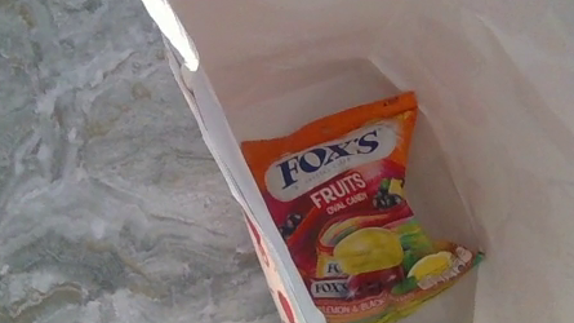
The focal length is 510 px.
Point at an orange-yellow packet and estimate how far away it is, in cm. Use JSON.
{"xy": [330, 177], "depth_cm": 33.7}
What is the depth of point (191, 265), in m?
0.374
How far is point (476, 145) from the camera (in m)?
0.301
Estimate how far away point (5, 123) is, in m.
0.388
